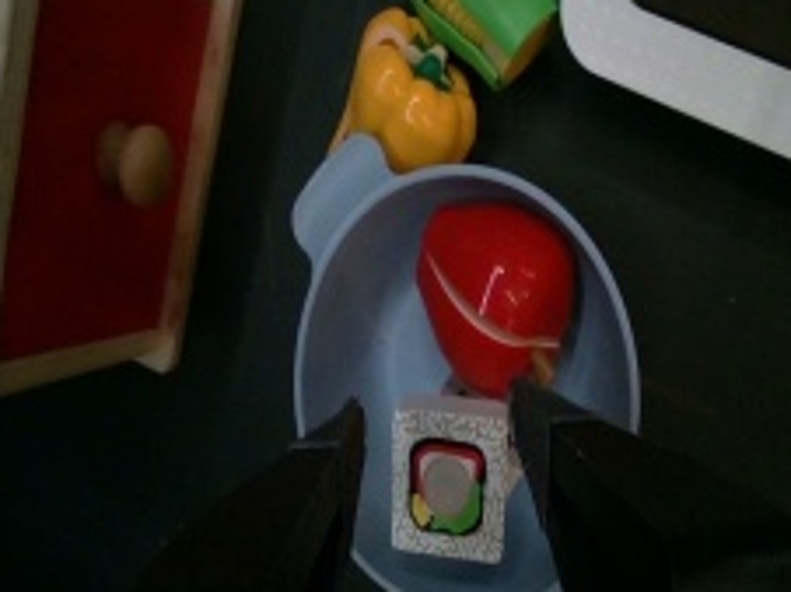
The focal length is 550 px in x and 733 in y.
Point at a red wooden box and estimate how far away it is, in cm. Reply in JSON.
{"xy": [106, 131], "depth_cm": 21.8}
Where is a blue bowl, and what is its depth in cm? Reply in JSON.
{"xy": [369, 348], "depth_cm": 24.0}
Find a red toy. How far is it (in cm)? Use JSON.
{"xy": [509, 274], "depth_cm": 19.0}
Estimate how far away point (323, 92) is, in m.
0.26
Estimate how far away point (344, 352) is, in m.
0.23
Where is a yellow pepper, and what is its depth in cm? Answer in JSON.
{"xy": [407, 99], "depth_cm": 20.9}
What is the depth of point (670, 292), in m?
0.23
